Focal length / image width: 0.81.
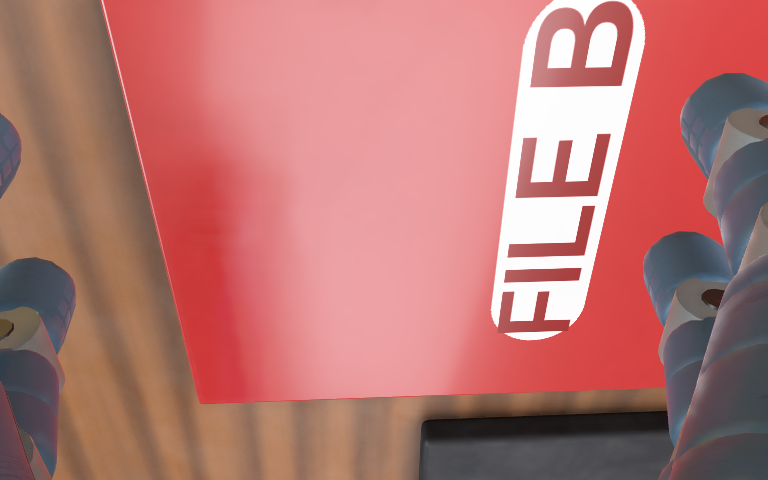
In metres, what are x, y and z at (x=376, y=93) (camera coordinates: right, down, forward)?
(-0.004, -0.072, 0.308)

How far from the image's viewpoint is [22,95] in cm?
31.9

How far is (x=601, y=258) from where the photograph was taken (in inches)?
14.62

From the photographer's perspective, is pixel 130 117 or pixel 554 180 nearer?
pixel 130 117

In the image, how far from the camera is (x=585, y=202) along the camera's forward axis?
34.9cm

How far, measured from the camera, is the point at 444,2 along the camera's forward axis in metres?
0.285

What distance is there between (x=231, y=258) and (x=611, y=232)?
219 millimetres

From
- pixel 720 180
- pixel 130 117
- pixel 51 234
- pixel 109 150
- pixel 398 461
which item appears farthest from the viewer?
pixel 398 461

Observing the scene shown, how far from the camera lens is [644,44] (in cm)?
30.0

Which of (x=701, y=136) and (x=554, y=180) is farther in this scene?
(x=554, y=180)

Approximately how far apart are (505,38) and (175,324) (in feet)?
0.885

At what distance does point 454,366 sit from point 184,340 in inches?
6.89

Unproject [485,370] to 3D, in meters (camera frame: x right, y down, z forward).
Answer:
(0.068, 0.088, 0.420)

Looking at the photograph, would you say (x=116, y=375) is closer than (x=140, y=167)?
No

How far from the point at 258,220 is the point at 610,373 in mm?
259

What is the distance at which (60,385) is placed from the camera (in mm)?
127

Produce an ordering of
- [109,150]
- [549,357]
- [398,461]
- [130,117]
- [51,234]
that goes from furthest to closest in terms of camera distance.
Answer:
[398,461] → [549,357] → [51,234] → [109,150] → [130,117]

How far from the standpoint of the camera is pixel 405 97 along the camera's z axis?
1.016 ft

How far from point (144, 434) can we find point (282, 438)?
0.335 ft

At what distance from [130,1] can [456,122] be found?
0.162 metres

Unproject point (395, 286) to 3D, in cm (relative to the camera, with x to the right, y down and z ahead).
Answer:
(0.7, 2.8, 37.6)

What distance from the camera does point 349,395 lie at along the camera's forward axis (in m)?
0.428

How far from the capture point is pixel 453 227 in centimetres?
35.4
